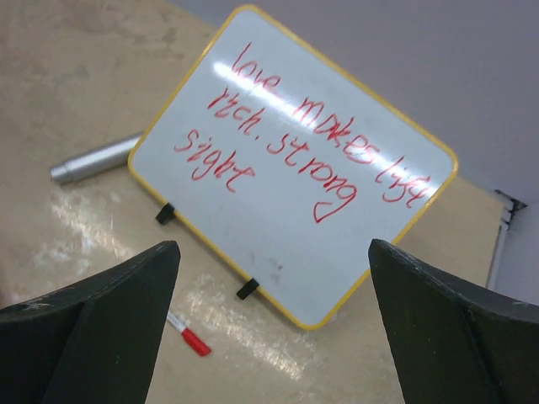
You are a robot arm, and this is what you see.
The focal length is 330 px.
**Question:** 19 millimeters of clearance, enough for the silver pen-like tube? Return a boolean.
**Answer:** false

**Question:** What depth would a depth sensor at the camera report for the marker? Roughly is fine. Tell me briefly.
**Answer:** The marker has a depth from the camera of 400 millimeters.

